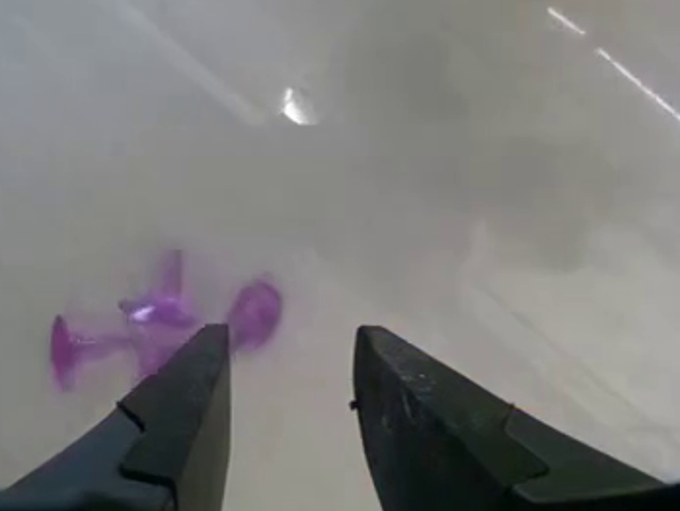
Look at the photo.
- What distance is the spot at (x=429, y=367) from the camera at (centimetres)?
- 9 cm
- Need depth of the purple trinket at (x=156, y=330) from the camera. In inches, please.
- 7 in
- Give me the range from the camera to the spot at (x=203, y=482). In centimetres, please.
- 7 cm
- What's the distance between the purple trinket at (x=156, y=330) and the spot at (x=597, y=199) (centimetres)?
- 13 cm
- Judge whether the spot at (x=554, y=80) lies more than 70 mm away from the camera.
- yes
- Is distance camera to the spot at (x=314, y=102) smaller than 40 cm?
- yes
